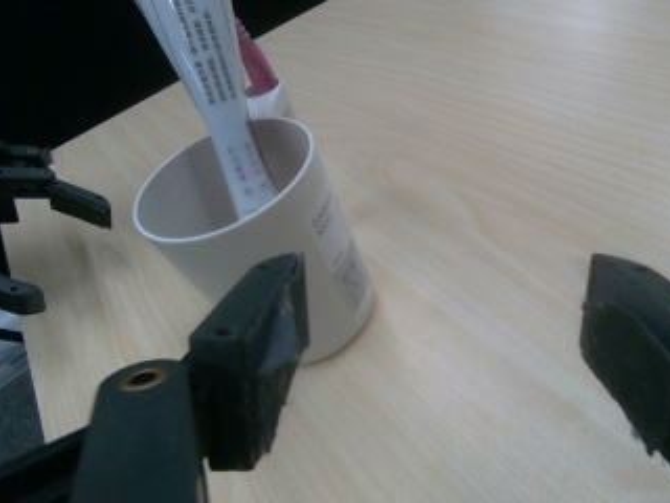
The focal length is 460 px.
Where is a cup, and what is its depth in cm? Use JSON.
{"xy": [214, 246], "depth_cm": 16.0}
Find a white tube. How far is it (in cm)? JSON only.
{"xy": [193, 24], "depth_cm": 16.2}
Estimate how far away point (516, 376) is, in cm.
20.1
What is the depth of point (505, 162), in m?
0.300
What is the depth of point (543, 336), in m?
0.211
